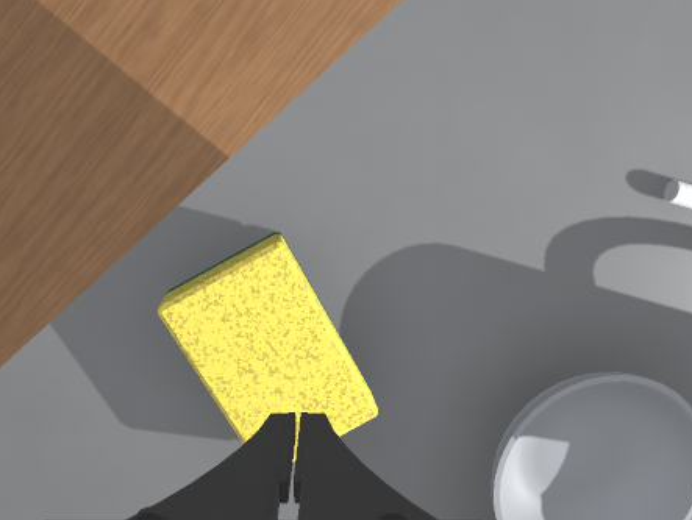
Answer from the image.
Find the depth of the bowl @ x=602, y=464.
(1) 32 centimeters
(2) 93 centimeters
(3) 45 centimeters
(4) 65 centimeters
-> (1) 32 centimeters
how far is the bowl @ x=602, y=464 from the sponge @ x=266, y=342 in real life
(1) 11 centimeters
(2) 19 centimeters
-> (2) 19 centimeters
what is distance of the sponge @ x=266, y=342 to the camera
(1) 8 centimeters
(2) 47 centimeters
(3) 14 centimeters
(4) 26 centimeters
-> (4) 26 centimeters
Depth estimate for the point at x=422, y=133, please.
(1) 27 centimeters
(2) 6 centimeters
(3) 13 centimeters
-> (1) 27 centimeters
From where this photo was taken, how far away is the point at x=464, y=141?
(1) 61 centimeters
(2) 28 centimeters
-> (2) 28 centimeters
How much distance separates the camera from the point at x=681, y=308?
(1) 60 centimeters
(2) 31 centimeters
-> (2) 31 centimeters
camera to the point at x=442, y=5 distance pls
(1) 9 centimeters
(2) 26 centimeters
(3) 16 centimeters
(4) 45 centimeters
-> (2) 26 centimeters
Using depth, how far is the point at x=442, y=5 from the point at x=689, y=469?
(1) 59 centimeters
(2) 16 centimeters
(3) 38 centimeters
(4) 24 centimeters
-> (4) 24 centimeters
